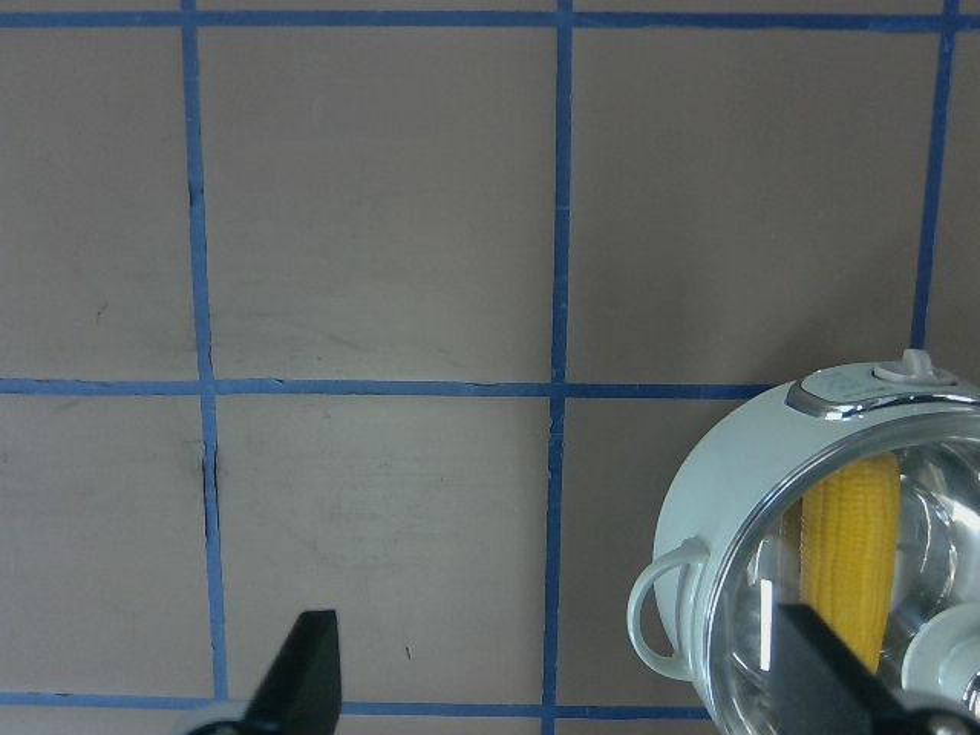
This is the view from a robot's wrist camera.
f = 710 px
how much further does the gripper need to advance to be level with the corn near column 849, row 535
Roughly 9.1 in ahead of the tips.
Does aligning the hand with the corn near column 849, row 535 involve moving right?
Yes
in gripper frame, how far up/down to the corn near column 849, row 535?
Go 2.4 in down.
